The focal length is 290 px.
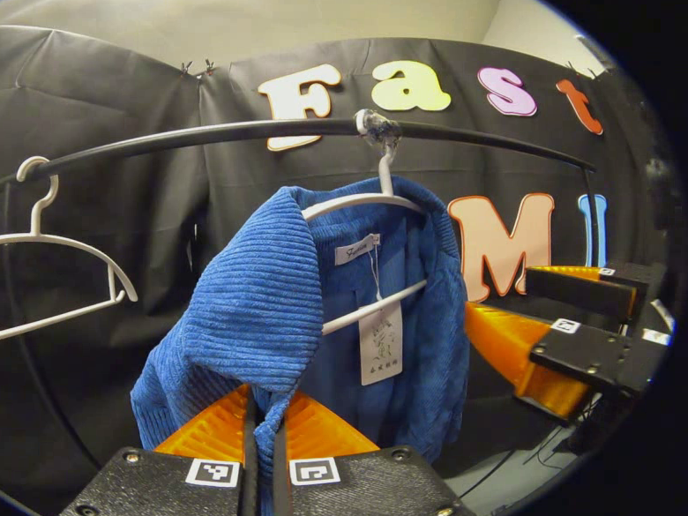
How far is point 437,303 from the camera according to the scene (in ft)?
0.873

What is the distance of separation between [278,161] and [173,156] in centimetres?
37.4

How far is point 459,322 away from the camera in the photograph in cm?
25.2

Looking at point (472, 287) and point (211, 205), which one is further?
point (211, 205)

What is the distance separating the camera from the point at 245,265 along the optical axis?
0.376 feet

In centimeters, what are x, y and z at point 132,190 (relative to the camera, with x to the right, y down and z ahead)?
(-58.5, -22.9, 61.3)

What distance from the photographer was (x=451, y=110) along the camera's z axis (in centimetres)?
71.2

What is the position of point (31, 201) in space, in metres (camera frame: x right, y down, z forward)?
(-0.615, -0.140, 0.290)

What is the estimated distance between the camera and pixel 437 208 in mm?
259

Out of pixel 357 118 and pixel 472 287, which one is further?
pixel 472 287

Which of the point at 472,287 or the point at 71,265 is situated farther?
the point at 472,287

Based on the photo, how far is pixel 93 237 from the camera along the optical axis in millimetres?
482

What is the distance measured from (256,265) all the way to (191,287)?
840 millimetres

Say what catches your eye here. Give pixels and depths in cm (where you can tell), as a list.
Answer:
- black rail (230, 135): 19.8 cm
- blue garment (265, 304): 10.9 cm
- white hanger (367, 198)
- empty hanger (5, 291)

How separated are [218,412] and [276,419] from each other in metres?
0.027

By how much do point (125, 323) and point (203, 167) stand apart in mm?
651

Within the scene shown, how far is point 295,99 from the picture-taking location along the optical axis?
2.646 feet

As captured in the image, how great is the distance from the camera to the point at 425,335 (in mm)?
272
